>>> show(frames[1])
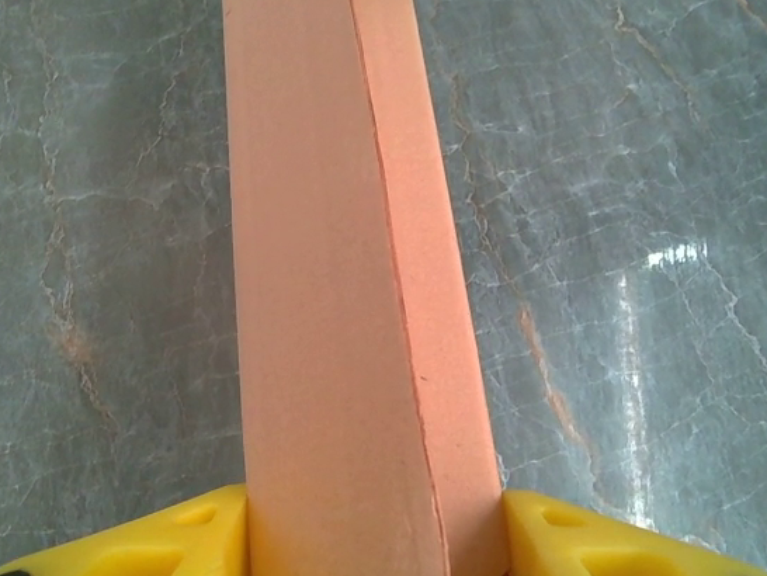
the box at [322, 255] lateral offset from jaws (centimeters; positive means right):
-1.0
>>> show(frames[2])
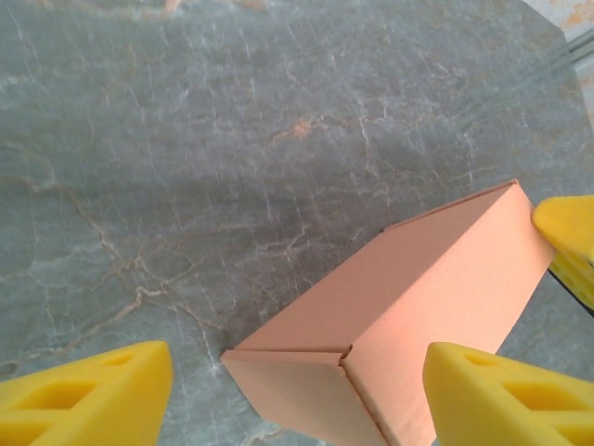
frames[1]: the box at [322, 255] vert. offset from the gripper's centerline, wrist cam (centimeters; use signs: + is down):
-4.0
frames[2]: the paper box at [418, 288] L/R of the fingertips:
right
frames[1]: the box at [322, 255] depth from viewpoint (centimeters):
9.3
